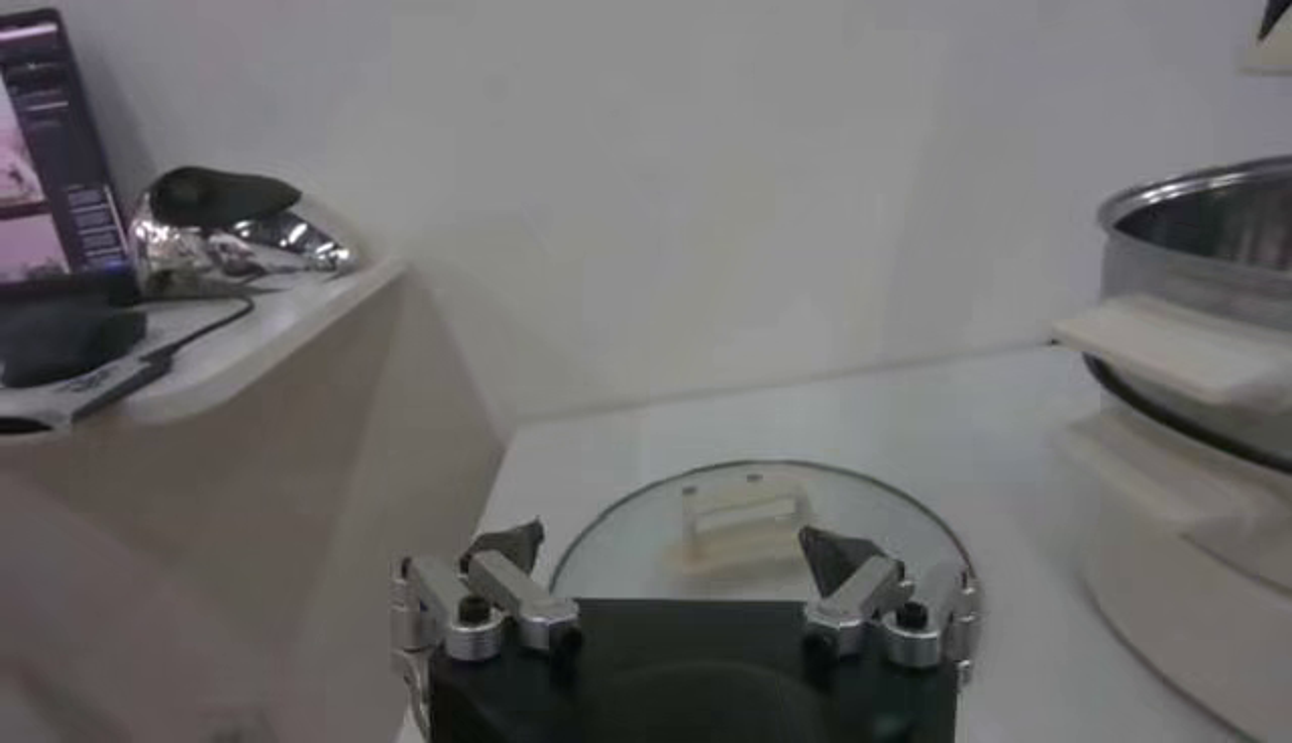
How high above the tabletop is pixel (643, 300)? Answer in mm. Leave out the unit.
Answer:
113
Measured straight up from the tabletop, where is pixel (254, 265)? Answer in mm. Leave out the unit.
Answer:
226
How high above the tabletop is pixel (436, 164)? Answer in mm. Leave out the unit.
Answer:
278
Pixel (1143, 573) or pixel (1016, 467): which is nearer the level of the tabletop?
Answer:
pixel (1016, 467)
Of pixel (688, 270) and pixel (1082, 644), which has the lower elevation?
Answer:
pixel (1082, 644)
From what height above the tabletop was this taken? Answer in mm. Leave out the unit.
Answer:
321
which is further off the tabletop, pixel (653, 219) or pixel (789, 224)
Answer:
pixel (653, 219)
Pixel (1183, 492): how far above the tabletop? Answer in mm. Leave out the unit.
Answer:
139
